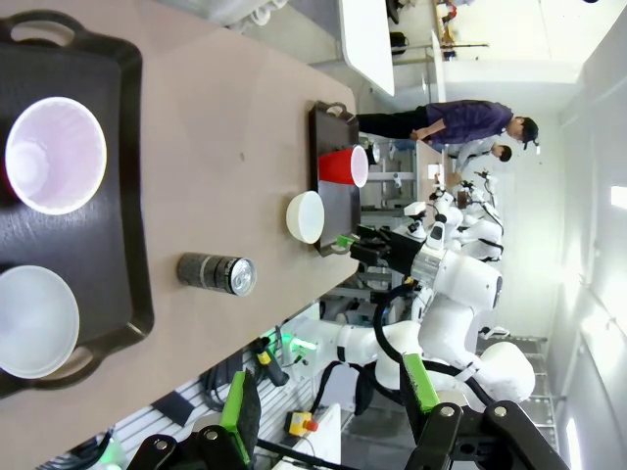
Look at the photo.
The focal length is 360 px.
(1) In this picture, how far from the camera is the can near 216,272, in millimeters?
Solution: 508 millimeters
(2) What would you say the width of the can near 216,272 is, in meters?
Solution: 0.053 meters
